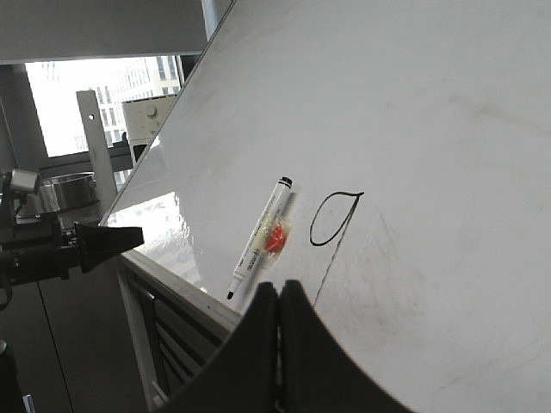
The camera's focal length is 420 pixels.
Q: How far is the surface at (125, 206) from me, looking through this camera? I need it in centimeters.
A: 88.7
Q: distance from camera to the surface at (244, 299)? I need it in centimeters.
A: 43.6
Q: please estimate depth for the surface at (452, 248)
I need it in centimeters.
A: 29.5
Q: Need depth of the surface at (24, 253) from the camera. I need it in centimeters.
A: 41.8
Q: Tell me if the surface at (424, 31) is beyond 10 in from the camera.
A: Yep
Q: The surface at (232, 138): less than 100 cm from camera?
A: Yep
